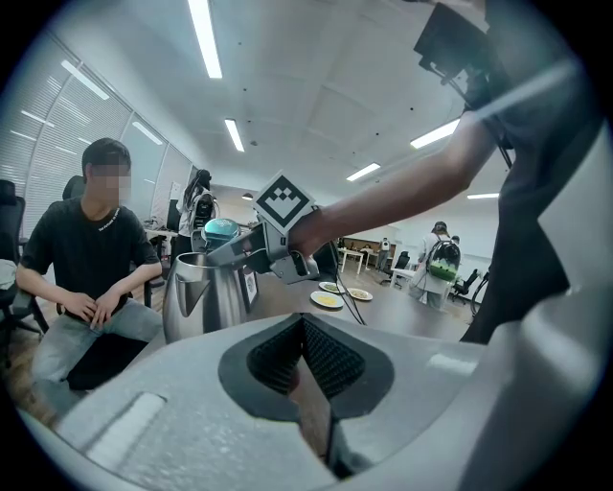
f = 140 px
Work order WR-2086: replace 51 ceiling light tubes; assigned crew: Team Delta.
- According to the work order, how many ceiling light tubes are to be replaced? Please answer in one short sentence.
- The work order calls for 51 ceiling light tubes to be replaced.
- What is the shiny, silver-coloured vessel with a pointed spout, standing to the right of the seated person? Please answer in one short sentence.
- It is a metal kettle.
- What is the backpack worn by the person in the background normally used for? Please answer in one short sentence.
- A backpack is normally used for carrying personal belongings on one's back.
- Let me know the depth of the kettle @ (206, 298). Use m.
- 0.19 meters.
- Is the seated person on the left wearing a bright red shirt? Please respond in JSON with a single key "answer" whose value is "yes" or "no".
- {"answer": "no"}
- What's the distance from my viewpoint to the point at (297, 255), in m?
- 0.23 meters.
